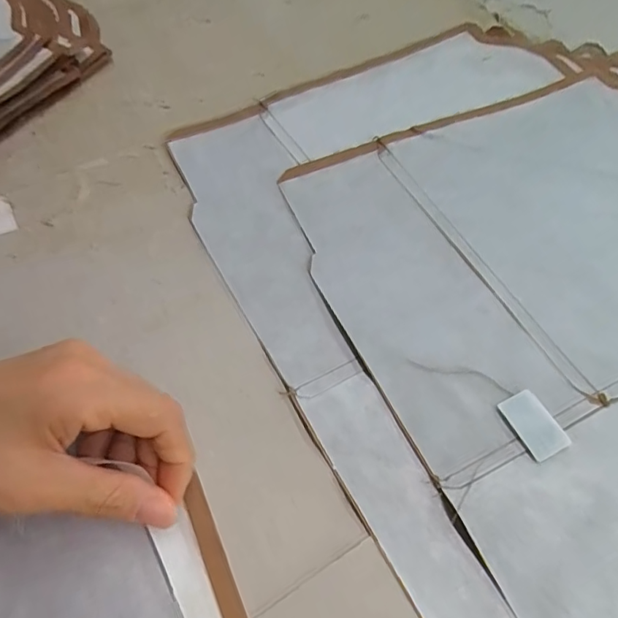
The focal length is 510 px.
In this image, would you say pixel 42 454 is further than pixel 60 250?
No

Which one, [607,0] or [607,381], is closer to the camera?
[607,381]

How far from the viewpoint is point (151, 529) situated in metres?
0.22

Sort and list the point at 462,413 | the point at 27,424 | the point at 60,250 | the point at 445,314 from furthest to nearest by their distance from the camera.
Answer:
the point at 60,250 → the point at 445,314 → the point at 462,413 → the point at 27,424

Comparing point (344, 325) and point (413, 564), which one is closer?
point (413, 564)

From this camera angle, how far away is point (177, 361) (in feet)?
0.93

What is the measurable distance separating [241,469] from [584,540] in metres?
0.16

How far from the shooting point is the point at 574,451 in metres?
0.24

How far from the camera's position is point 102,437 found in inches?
9.55

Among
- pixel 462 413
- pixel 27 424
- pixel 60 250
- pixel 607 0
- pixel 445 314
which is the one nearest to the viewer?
pixel 27 424

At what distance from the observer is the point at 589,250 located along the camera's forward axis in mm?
311

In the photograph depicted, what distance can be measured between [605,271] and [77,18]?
1.506ft

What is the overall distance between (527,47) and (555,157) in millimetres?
133

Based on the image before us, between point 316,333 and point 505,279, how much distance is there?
0.11 meters

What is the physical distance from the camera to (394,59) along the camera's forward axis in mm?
417

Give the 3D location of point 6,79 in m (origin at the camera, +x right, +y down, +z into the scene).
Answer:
(-0.221, -0.168, 0.375)

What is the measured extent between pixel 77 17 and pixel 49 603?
0.45 metres

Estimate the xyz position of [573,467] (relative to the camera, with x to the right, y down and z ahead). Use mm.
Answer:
(122, 73, 237)

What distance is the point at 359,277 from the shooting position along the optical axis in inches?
11.84

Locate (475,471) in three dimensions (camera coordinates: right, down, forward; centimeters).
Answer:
(7.9, 7.7, 24.3)

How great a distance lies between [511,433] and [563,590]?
0.07 m

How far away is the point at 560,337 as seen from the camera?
27.6 cm

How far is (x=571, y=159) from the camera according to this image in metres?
0.35
